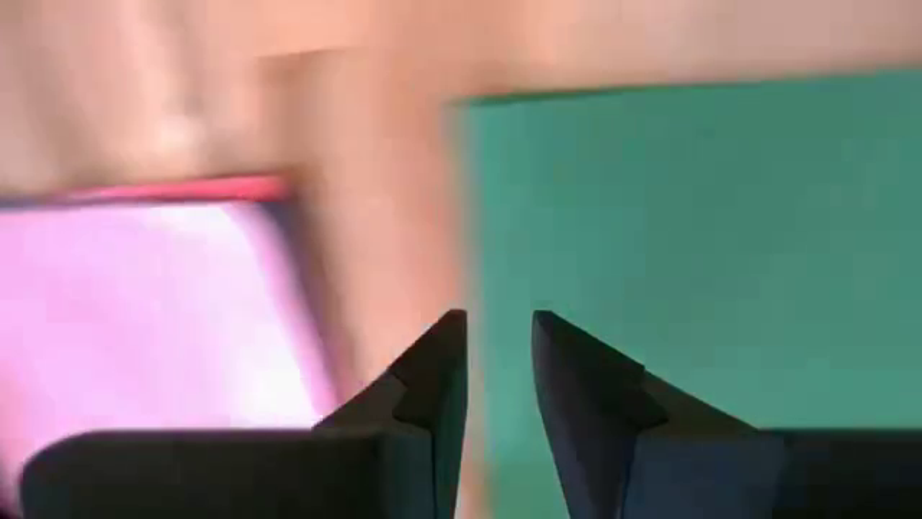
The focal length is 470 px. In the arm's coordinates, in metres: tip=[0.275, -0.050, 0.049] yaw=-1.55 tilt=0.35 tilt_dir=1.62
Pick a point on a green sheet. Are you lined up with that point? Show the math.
Green sheet: at (692, 229)
Spot straight below the gripper: (549, 253)
Error right in the picture: about 0.043 m
Error up in the picture: about 0.013 m
Picture right, in the arm's axes = (cos(yaw), sin(yaw)) = (cos(-1.55), sin(-1.55)) = (0.021, -1.000)
Picture up, in the arm's axes = (-sin(yaw), cos(yaw)) = (1.000, 0.021)
Move = error right * picture right + error up * picture up = 0.043 * (0.021, -1.000) + 0.013 * (1.000, 0.021) = (0.014, -0.043) m
Goal = tip + move = (0.275, -0.050) + (0.014, -0.043) = (0.289, -0.093) m
Distance to move = sqrt(0.014^2 + (-0.043)^2) = 0.045 m
Lined up (within 0.02 m)? 0.045 >= 0.02, so no
